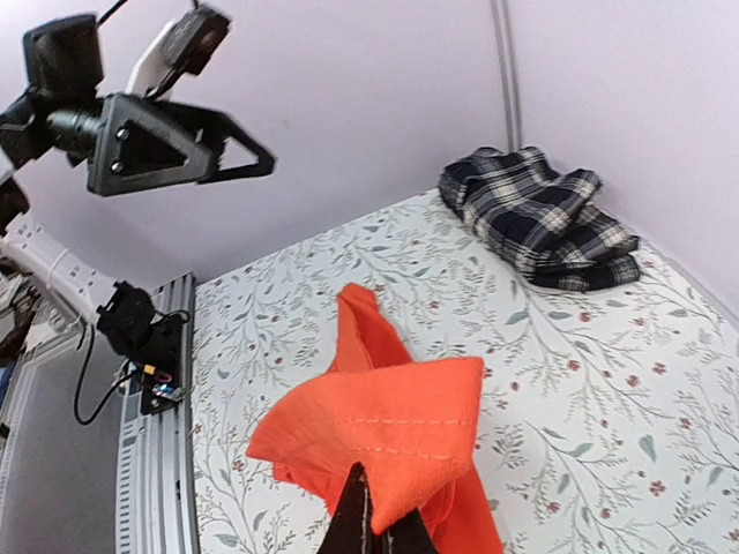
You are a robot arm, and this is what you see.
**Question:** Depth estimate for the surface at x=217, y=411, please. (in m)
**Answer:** 0.483 m

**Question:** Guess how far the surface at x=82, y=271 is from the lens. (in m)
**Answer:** 0.445 m

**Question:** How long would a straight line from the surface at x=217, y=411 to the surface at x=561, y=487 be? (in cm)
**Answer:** 42.7 cm

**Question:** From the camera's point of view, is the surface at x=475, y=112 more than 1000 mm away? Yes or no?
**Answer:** no

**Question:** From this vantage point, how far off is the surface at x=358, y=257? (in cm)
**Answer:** 64.0 cm

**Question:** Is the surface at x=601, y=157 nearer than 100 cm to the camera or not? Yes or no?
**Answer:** yes

